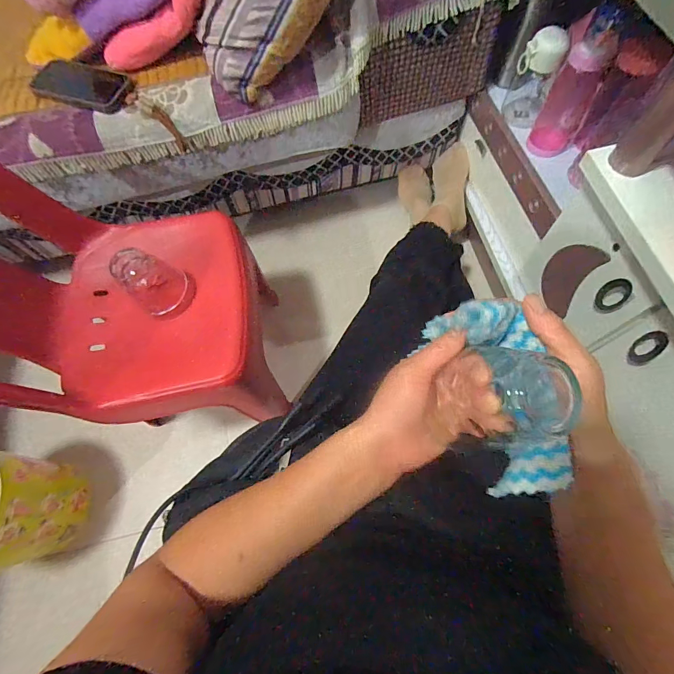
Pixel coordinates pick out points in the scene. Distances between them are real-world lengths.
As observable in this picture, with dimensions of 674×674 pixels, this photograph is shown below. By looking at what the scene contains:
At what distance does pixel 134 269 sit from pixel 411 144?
67.7cm

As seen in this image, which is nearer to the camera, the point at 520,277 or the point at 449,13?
the point at 449,13

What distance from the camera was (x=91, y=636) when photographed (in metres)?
0.228

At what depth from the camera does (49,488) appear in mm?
661

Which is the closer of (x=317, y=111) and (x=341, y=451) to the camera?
(x=341, y=451)

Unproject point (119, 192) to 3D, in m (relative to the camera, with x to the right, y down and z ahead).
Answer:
(-0.413, -0.274, 0.699)

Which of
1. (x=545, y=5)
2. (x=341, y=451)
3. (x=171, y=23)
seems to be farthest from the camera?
(x=545, y=5)

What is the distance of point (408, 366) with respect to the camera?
0.279 m

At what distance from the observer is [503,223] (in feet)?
2.640

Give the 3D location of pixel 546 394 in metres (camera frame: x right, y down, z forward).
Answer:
(0.144, 0.040, 0.253)

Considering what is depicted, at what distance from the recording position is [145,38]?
23.26 inches

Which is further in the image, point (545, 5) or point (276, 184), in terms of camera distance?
point (276, 184)

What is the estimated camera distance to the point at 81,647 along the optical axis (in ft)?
0.723

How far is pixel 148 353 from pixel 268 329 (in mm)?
323

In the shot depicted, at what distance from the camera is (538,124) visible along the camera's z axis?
2.324 feet

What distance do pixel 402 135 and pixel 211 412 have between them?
2.478 feet

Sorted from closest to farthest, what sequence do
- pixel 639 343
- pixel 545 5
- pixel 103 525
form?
1. pixel 639 343
2. pixel 545 5
3. pixel 103 525

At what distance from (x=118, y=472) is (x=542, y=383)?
812 millimetres

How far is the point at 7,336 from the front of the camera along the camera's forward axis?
1.792 ft

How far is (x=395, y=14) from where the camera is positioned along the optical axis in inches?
23.54

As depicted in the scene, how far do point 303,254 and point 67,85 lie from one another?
53.8 centimetres

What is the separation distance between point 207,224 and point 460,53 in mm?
573

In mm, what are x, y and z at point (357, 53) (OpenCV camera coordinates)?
(33, -469, 610)
